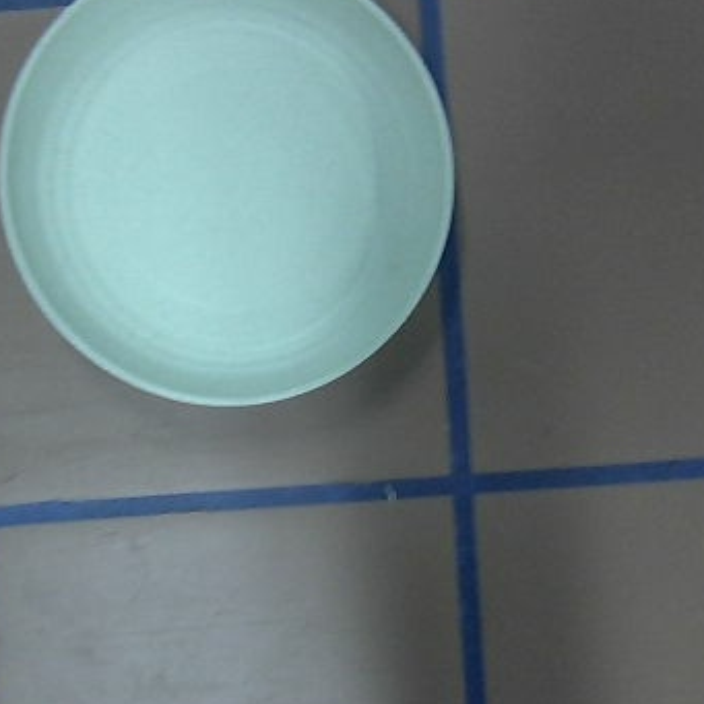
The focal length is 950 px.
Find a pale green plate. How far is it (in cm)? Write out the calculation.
Location: (224, 164)
Edges: (64, 14), (388, 338)
Apparent size = sqrt((388 - 64)^2 + (338 - 14)^2) = 458 px
Real size ≈ 20.2 cm
Distance = focal length * real size / apparent size = 950 * 20.2 / 458 = 41.9 cm
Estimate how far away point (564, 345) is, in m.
0.45
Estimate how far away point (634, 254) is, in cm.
44.9
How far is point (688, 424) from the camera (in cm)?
45.5
